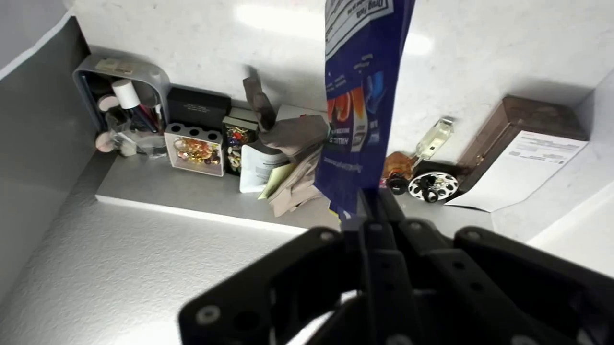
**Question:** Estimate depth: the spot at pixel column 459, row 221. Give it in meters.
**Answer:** 0.755 meters.

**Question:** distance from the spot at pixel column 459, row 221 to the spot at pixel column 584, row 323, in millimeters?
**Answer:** Around 710 millimeters, point to point.

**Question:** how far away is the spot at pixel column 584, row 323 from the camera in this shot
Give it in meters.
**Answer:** Depth: 0.093 meters.

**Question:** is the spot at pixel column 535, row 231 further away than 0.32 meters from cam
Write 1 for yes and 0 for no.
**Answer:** 1

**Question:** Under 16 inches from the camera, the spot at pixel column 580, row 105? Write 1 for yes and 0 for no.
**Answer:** 0

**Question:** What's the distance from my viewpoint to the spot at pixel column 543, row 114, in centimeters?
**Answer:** 56.0 centimeters from the camera.

